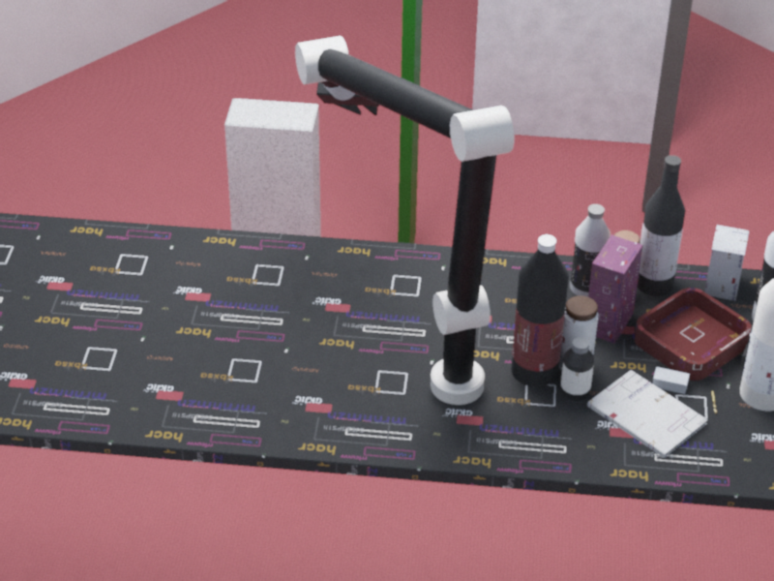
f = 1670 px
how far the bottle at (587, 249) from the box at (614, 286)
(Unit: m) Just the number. 0.13
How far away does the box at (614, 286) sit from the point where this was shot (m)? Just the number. 3.06
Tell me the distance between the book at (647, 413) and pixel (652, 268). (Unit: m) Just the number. 0.34
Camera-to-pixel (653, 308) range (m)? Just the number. 3.16
